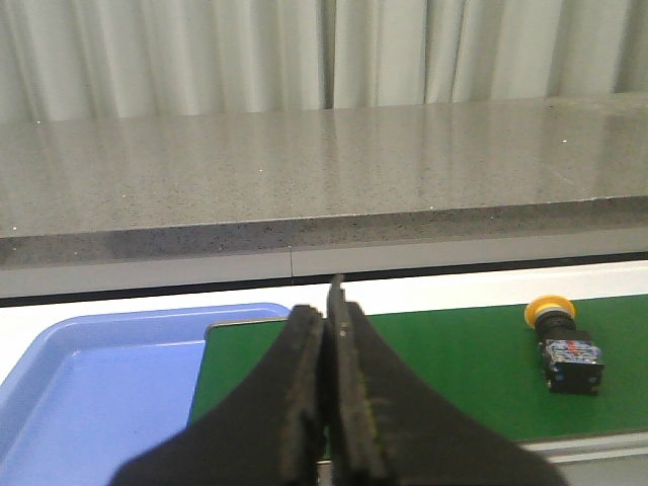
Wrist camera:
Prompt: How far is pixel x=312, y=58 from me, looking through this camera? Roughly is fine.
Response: 114 centimeters

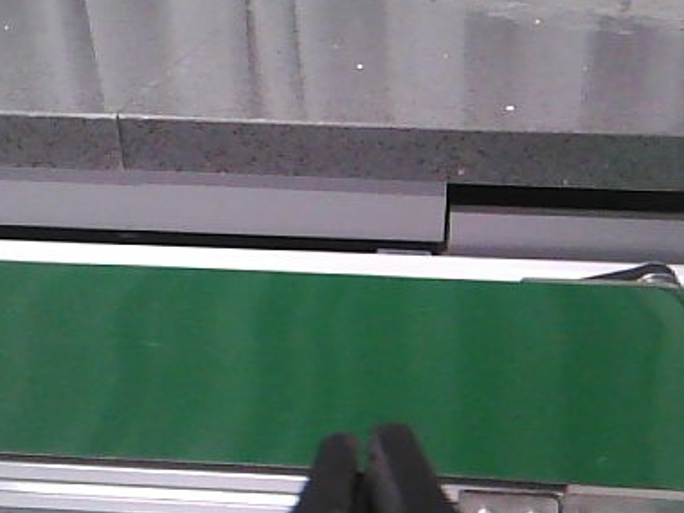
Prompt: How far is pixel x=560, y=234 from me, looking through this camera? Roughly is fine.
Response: 61 centimeters

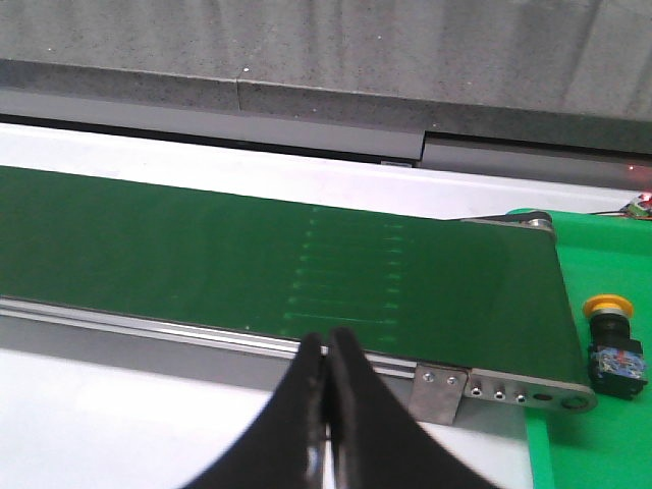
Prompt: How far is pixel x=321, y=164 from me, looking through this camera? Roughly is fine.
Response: 62 centimeters

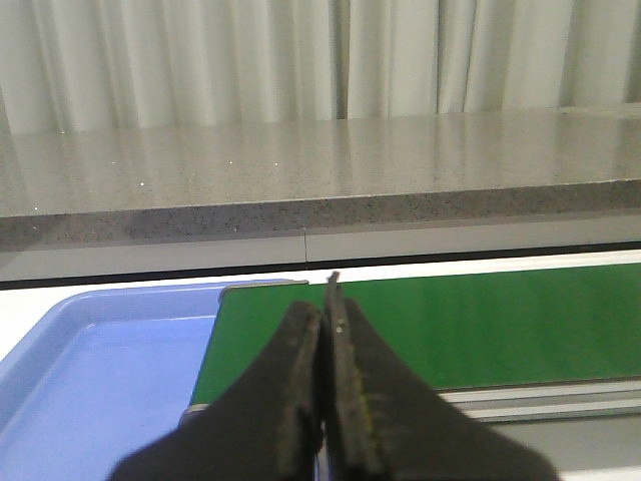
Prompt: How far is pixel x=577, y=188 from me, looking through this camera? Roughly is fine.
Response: 60 centimeters

